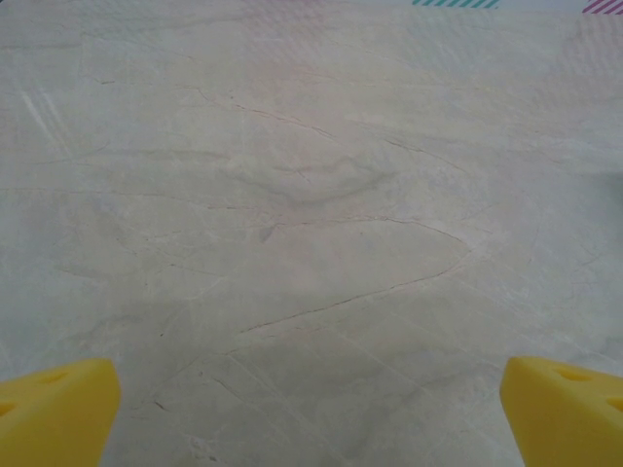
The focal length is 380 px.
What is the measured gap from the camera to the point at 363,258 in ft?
0.607

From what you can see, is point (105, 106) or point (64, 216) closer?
point (64, 216)

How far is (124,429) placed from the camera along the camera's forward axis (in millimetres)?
136

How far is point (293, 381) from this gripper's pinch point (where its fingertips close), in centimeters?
6.0

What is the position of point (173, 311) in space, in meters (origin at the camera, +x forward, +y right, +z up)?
(0.164, -0.057, -0.033)

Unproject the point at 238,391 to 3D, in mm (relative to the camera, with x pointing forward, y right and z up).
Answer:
(145, -26, -60)

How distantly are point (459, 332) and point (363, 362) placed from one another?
45 millimetres

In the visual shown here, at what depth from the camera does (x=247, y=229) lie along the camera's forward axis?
193 mm

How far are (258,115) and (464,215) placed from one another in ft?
0.468

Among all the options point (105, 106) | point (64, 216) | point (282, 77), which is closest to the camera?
point (64, 216)

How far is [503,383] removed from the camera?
0.094 m

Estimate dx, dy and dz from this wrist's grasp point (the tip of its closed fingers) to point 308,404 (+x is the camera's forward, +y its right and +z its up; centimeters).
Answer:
(5.1, 0.0, -2.9)

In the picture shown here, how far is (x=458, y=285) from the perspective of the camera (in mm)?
178

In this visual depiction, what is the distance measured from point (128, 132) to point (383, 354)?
19.7 centimetres

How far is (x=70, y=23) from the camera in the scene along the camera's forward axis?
1.047 ft

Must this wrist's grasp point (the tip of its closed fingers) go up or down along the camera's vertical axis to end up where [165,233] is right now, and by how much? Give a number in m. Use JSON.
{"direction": "up", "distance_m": 0.036}

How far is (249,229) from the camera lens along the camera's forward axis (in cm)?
19.3

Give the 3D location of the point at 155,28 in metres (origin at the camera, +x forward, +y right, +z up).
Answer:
(0.320, -0.127, 0.174)

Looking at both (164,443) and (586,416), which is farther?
(164,443)

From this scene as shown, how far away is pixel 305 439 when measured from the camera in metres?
0.136

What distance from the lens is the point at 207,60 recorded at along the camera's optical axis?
0.954 ft

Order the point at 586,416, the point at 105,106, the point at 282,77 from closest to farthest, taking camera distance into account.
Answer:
1. the point at 586,416
2. the point at 105,106
3. the point at 282,77

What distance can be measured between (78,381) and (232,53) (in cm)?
28.0

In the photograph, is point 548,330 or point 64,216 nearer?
point 548,330

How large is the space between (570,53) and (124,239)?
374mm

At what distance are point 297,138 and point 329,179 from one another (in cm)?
4.0

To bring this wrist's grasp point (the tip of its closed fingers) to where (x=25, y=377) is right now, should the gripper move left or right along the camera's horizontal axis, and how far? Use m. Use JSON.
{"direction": "left", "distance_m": 0.060}
